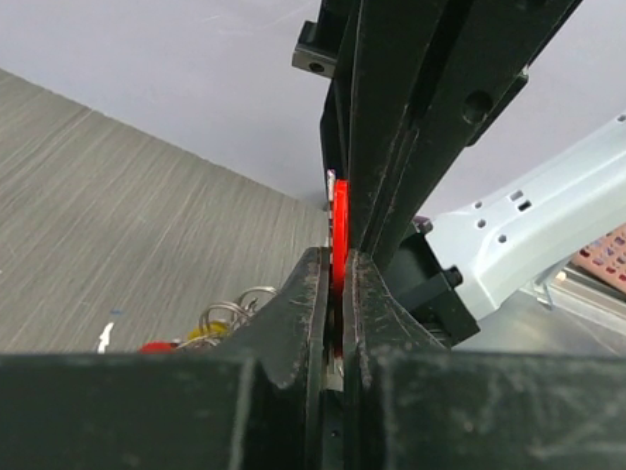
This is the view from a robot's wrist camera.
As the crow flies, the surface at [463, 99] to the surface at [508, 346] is 50.5 cm.
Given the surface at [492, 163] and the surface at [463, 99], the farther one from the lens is the surface at [492, 163].
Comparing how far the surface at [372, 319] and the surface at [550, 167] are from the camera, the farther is the surface at [550, 167].
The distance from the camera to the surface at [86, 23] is 62.2 cm.
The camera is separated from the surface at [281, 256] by 55.7 cm.
